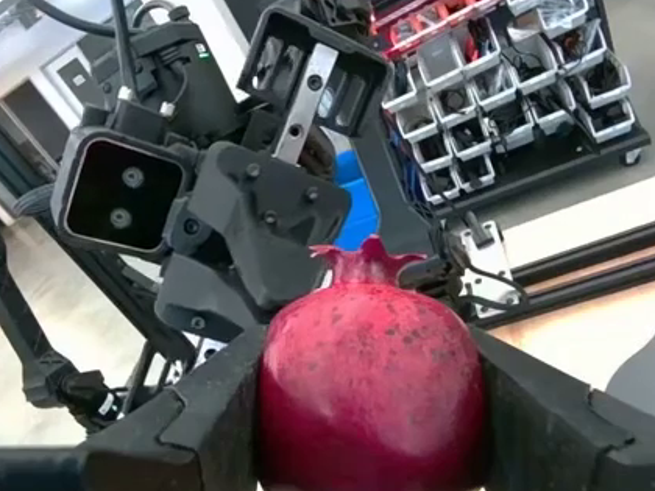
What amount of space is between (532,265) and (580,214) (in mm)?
119

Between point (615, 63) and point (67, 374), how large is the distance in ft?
7.002

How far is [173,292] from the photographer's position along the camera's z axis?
19.5 centimetres

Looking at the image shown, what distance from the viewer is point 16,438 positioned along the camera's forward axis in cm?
270.5

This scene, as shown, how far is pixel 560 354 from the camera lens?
53.5cm

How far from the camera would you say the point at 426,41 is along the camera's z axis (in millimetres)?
2062

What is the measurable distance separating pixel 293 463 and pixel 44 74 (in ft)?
16.519

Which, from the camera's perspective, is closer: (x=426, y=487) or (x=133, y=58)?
(x=426, y=487)

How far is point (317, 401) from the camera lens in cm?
8.3

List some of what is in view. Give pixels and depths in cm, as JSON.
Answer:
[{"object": "dark red round toy pomegranate", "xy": [371, 398], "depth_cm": 8.3}]

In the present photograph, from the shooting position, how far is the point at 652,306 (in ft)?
1.734

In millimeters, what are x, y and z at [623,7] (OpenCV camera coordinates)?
(1979, -1599, 3452)

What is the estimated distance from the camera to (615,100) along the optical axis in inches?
80.55

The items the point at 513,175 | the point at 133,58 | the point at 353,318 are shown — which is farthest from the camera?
the point at 513,175

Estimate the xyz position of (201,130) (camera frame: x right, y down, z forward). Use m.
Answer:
(-0.065, -0.060, 0.259)

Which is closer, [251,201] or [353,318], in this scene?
[353,318]

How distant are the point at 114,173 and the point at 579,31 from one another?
7.084 ft

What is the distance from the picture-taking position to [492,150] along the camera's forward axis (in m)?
2.211
